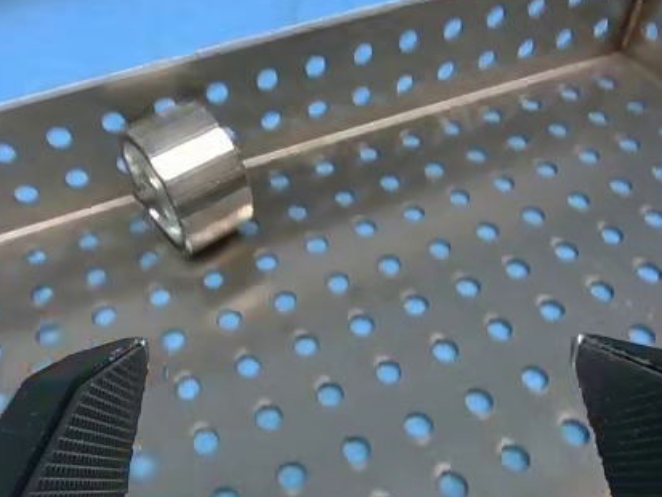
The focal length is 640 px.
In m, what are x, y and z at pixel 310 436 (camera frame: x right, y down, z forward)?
(-0.005, 0.047, 0.155)

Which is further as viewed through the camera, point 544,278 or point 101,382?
point 544,278

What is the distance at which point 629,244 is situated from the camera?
196 millimetres

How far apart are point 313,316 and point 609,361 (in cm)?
9.4

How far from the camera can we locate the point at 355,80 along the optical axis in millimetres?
212

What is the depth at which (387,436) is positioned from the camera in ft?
0.512

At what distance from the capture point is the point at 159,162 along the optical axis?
0.171 metres

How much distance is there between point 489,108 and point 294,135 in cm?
7.3

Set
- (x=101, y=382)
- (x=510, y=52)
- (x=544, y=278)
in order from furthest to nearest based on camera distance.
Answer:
(x=510, y=52) > (x=544, y=278) > (x=101, y=382)

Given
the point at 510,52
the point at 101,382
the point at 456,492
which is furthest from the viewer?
the point at 510,52

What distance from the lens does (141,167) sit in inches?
7.13

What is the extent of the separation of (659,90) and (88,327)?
21.6 cm

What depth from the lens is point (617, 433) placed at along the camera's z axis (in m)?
0.092

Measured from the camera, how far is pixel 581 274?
0.618ft

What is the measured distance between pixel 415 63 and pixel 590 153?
0.067 metres

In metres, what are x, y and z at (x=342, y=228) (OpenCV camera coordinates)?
(0.003, -0.006, 0.198)

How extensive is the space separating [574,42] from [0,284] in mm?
215

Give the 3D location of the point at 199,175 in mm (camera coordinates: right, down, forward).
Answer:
(-36, -20, 173)

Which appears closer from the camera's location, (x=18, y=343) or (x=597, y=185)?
(x=18, y=343)

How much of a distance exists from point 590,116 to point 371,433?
0.145 m

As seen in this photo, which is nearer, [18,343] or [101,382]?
[101,382]

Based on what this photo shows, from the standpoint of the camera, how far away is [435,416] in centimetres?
16.0

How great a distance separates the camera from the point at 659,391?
83 millimetres
